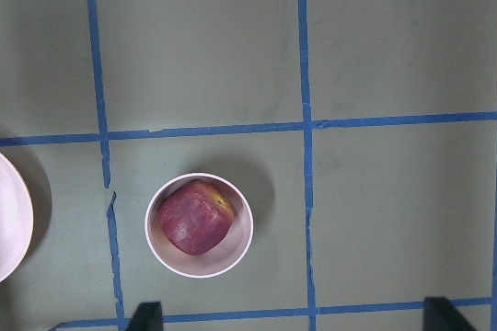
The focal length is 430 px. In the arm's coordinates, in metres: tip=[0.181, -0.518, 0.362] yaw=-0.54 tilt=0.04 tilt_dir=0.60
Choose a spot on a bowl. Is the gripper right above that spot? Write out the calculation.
Bowl: pixel (223, 257)
Going straight down, the gripper lands at: (264, 179)
Offset right in the picture ≈ -0.053 m
Offset up in the picture ≈ -0.091 m
Picture right, in the arm's axes = (cos(yaw), sin(yaw)) = (cos(-0.54), sin(-0.54)) = (0.858, -0.514)
Picture up, in the arm's axes = (-sin(yaw), cos(yaw)) = (0.514, 0.858)
Move = offset right * picture right + offset up * picture up = -0.053 * (0.858, -0.514) + (-0.091) * (0.514, 0.858) = (-0.092, -0.051) m
Target = tip + move = (0.181, -0.518) + (-0.092, -0.051) = (0.089, -0.569) m
Distance to move = sqrt((-0.092)^2 + (-0.051)^2) = 0.105 m
Lined up (within 0.02 m)? 0.105 >= 0.02, so no
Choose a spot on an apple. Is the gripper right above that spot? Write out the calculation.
Apple: pixel (196, 216)
Going straight down, the gripper lands at: (264, 179)
Offset right in the picture ≈ -0.080 m
Offset up in the picture ≈ -0.034 m
Picture right, in the arm's axes = (cos(yaw), sin(yaw)) = (cos(-0.54), sin(-0.54)) = (0.858, -0.514)
Picture up, in the arm's axes = (-sin(yaw), cos(yaw)) = (0.514, 0.858)
Move = offset right * picture right + offset up * picture up = -0.080 * (0.858, -0.514) + (-0.034) * (0.514, 0.858) = (-0.086, 0.012) m
Target = tip + move = (0.181, -0.518) + (-0.086, 0.012) = (0.095, -0.506) m
Distance to move = sqrt((-0.086)^2 + 0.012^2) = 0.087 m
Lined up (within 0.02 m)? 0.087 >= 0.02, so no
